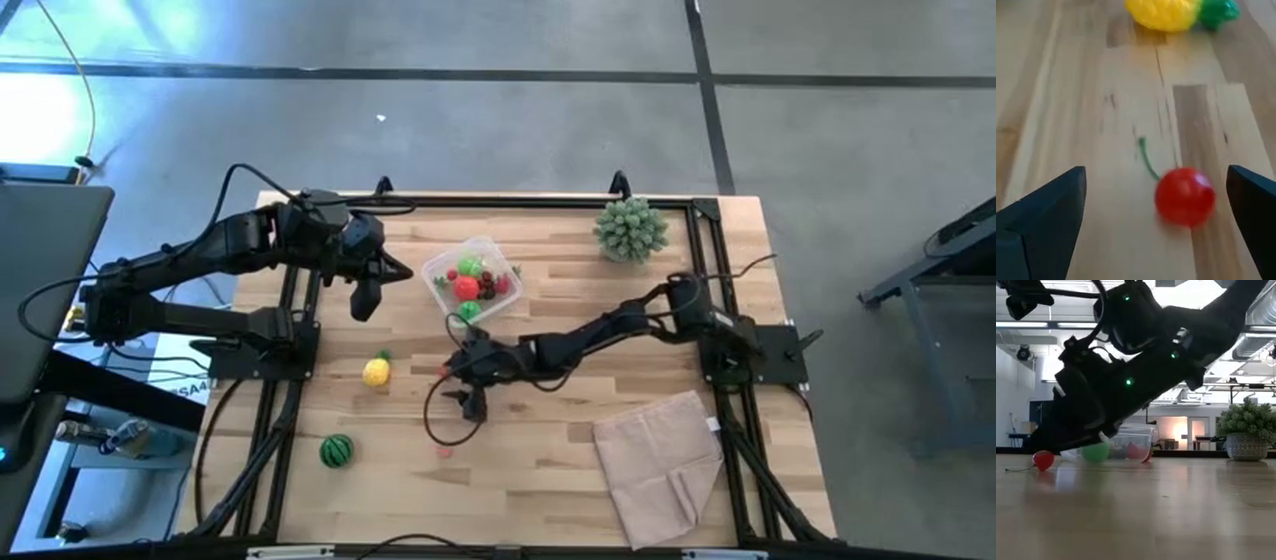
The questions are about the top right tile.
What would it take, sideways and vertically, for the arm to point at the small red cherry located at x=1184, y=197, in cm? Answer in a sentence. Move 1.1 centimetres to the right and 1.0 centimetres down to align with the small red cherry located at x=1184, y=197.
